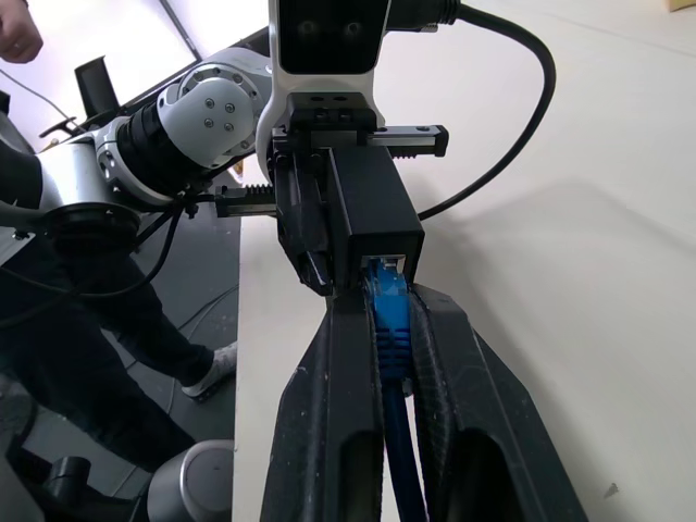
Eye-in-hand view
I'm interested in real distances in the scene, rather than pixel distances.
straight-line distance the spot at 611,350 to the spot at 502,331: 5 cm
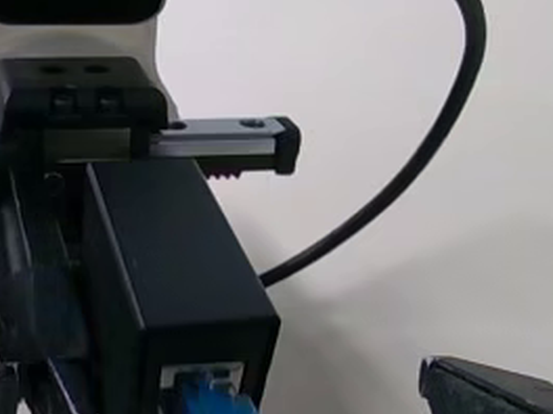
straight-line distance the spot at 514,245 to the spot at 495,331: 4 cm
